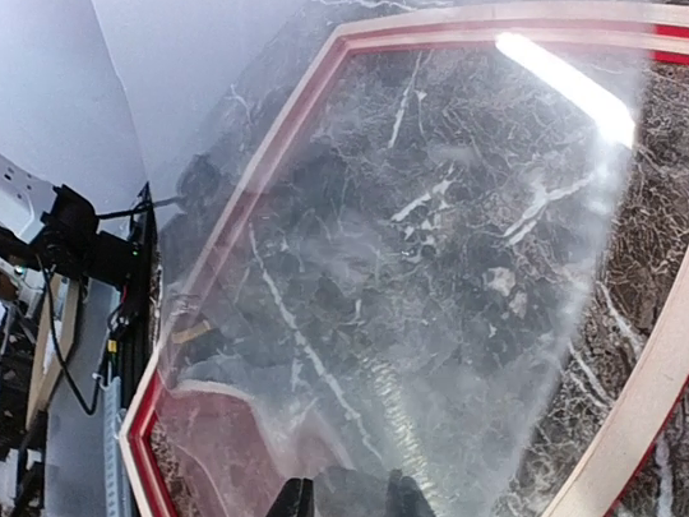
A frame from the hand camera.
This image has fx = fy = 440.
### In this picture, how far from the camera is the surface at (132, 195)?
69.2 centimeters

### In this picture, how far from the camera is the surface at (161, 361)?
36.1 centimeters

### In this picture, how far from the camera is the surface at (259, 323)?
29.4 centimeters

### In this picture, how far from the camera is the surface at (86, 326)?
65.2 centimeters

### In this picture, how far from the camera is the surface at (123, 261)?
50.3 centimeters

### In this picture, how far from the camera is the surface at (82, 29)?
47.9 centimeters

